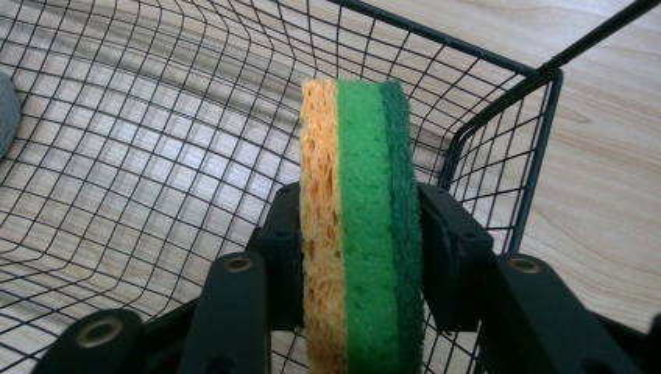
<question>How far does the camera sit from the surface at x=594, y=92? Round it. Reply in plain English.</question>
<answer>Depth: 19 centimetres.</answer>
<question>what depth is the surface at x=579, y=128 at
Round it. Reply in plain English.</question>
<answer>19 centimetres.</answer>
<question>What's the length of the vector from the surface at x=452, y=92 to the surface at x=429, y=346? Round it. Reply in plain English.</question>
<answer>Close to 13 centimetres.</answer>
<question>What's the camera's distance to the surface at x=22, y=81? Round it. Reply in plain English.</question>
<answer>It's about 18 centimetres away.</answer>
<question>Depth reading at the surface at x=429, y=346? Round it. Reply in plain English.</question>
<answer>It's 17 centimetres away.</answer>
